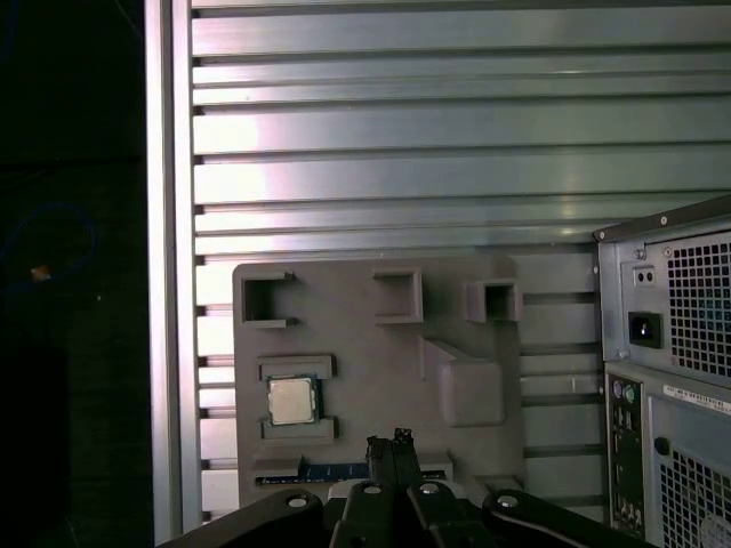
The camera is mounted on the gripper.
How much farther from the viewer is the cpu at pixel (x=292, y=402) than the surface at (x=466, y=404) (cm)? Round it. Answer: The additional distance from the camera to the cpu at pixel (x=292, y=402), beyond the surface at (x=466, y=404), is 13cm.
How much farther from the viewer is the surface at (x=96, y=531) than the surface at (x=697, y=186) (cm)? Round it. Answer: The additional distance from the camera to the surface at (x=96, y=531), beyond the surface at (x=697, y=186), is 83cm.
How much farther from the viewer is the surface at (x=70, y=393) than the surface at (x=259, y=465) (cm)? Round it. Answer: The additional distance from the camera to the surface at (x=70, y=393), beyond the surface at (x=259, y=465), is 87cm.
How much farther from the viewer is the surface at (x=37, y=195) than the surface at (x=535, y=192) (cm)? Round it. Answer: The additional distance from the camera to the surface at (x=37, y=195), beyond the surface at (x=535, y=192), is 87cm.
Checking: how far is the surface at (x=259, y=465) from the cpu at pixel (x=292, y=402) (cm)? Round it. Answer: A straight line from the surface at (x=259, y=465) to the cpu at pixel (x=292, y=402) would be 5cm long.
